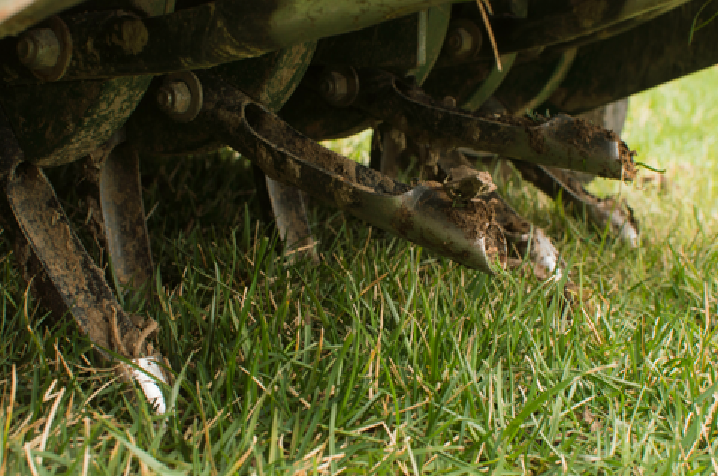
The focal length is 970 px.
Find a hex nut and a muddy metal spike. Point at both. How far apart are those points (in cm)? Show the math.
Hex nut: pixel (39, 48), depth ≈ 45.1 cm
Muddy metal spike: pixel (353, 181), depth ≈ 47.0 cm
Difference in the image plane ≈ 15.8 cm
Depth difference = 47.0 - 45.1 = 1.9 cm
Straight-line distance = √(difference in the image plane² + depth difference²) = √(15.8² + 1.9²) = 15.9 cm
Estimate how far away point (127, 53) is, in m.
0.45
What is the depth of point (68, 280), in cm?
49.6
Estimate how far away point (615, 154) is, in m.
0.49
